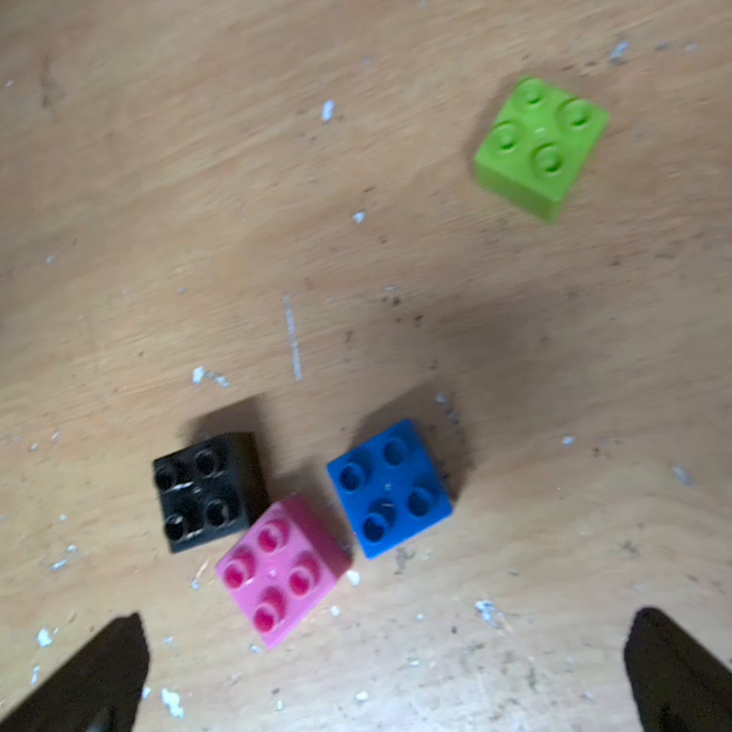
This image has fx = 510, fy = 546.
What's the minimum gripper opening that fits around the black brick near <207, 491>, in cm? 3.6 centimeters.
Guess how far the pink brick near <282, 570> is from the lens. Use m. 0.164 meters.
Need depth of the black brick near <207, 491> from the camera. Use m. 0.174 meters.
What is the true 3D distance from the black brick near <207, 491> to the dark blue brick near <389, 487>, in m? 0.064 meters.
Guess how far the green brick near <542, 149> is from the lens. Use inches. 6.3 inches.
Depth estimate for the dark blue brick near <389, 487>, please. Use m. 0.160 meters.
